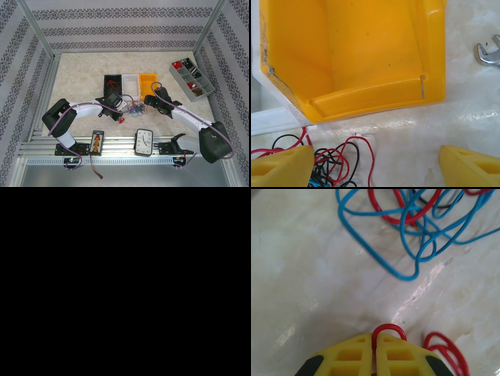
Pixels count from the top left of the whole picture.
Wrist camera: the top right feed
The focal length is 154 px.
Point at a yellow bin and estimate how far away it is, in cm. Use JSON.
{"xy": [434, 50], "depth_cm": 8.7}
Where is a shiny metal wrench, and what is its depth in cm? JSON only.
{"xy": [488, 54], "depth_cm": 12.8}
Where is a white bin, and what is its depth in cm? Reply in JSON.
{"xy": [270, 121], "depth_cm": 15.5}
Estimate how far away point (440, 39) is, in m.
0.082
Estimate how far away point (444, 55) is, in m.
0.088
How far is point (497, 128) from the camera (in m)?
0.124
